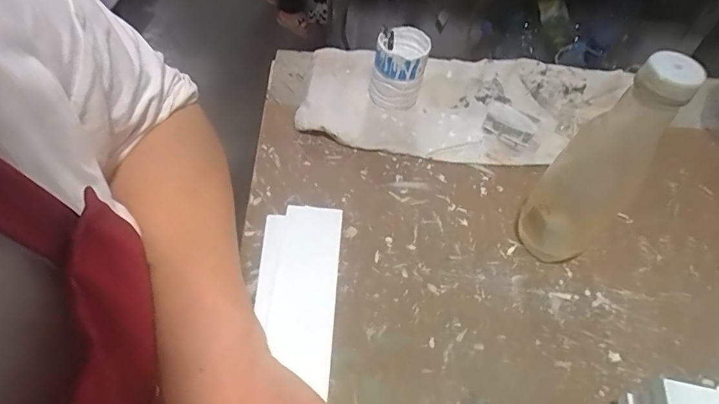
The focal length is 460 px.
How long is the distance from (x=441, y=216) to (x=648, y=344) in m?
0.234

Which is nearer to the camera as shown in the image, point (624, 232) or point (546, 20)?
point (624, 232)

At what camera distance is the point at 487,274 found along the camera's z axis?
1.569ft

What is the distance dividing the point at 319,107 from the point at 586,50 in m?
1.154

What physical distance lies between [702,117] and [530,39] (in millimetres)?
890

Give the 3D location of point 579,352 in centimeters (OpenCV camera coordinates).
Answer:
(20.7, 14.1, 43.5)

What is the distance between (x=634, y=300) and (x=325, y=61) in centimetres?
49.8

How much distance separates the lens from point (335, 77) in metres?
0.659

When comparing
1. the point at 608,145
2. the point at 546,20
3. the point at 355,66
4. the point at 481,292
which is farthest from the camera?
the point at 546,20

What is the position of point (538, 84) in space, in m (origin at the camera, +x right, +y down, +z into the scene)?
(0.266, -0.174, 0.686)

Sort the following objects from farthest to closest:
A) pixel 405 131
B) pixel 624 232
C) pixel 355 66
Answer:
pixel 355 66 → pixel 405 131 → pixel 624 232

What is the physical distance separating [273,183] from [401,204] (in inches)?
5.79

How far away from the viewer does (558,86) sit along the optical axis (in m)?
0.672

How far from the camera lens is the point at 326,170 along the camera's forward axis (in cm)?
55.1

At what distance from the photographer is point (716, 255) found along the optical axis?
20.14 inches

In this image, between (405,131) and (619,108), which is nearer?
(619,108)

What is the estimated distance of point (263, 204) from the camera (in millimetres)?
510

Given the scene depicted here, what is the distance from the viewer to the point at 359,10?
5.830 ft

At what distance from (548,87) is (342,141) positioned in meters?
0.332

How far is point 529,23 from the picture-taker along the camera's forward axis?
148.7 centimetres

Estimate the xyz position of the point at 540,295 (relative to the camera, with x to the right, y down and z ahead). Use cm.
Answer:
(18.3, 9.5, 46.9)

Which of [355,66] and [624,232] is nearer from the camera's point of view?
[624,232]

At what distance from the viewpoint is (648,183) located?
563mm
